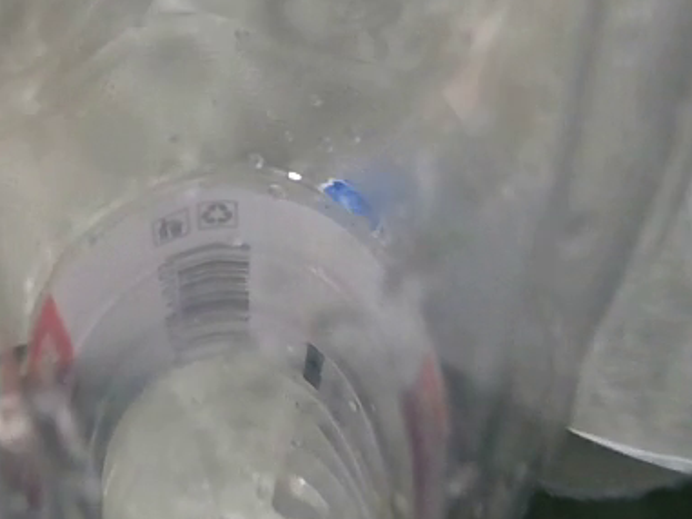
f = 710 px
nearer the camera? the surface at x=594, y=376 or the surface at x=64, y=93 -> surface at x=594, y=376
